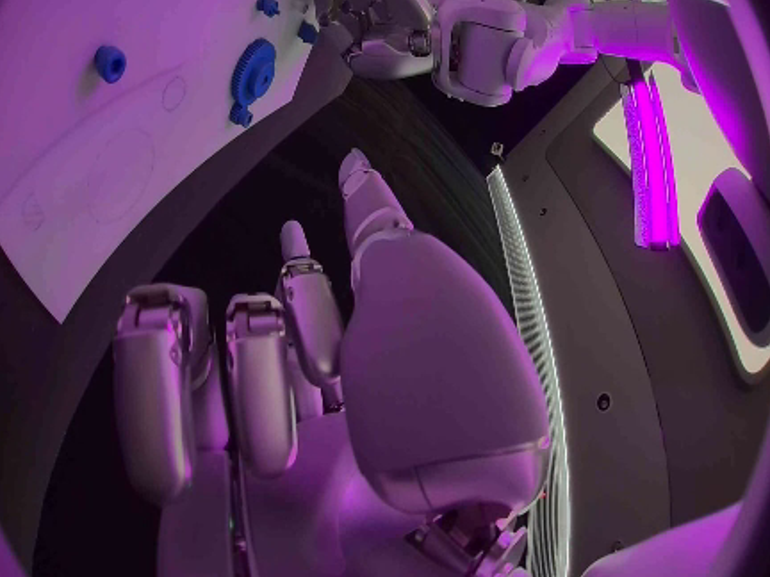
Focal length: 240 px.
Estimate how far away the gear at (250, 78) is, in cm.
21.8
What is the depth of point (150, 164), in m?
0.14
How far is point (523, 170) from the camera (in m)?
2.16
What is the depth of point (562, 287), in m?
1.36
